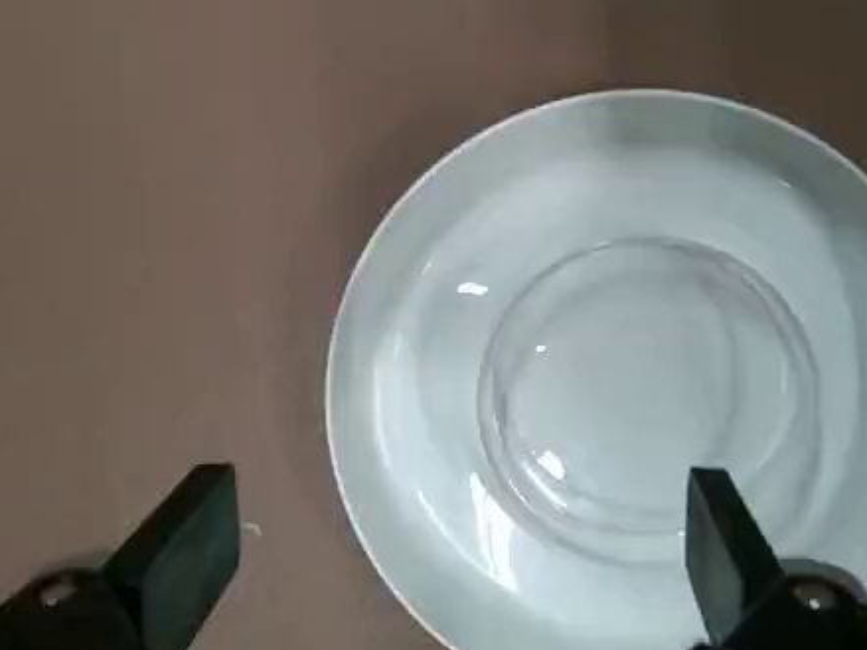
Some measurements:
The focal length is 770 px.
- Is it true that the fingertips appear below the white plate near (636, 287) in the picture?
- Yes
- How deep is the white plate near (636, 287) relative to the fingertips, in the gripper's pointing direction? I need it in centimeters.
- Approx. 8.2 cm
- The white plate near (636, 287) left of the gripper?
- No
